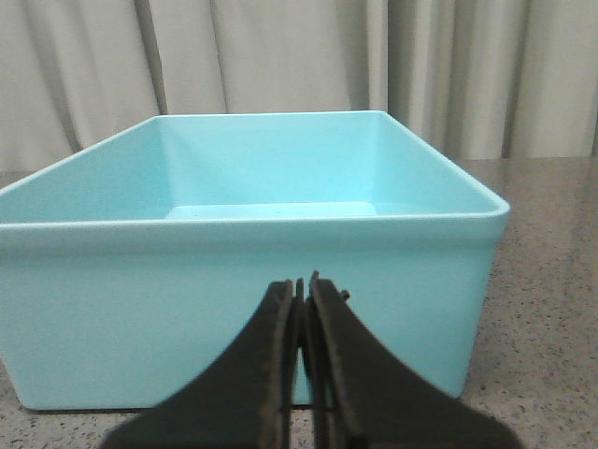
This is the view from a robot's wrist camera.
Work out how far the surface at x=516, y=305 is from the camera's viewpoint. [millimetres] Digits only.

307

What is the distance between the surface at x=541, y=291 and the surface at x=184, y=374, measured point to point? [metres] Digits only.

0.250

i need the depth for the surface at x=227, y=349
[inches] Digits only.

3.3

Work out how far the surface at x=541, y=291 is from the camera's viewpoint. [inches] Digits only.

12.8

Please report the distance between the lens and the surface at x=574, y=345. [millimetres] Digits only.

266

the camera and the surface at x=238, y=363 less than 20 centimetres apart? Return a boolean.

true

